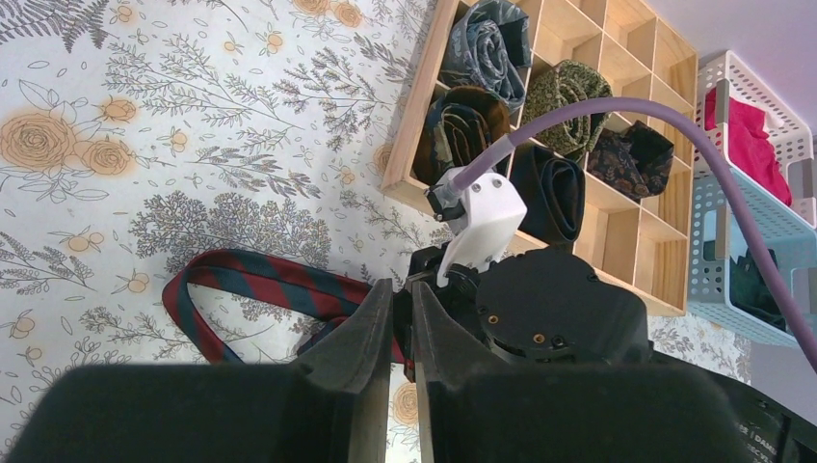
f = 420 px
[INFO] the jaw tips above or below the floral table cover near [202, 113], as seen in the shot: below
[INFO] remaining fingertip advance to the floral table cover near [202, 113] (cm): 21.9
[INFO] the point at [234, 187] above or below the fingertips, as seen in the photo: above
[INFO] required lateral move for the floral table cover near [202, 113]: left
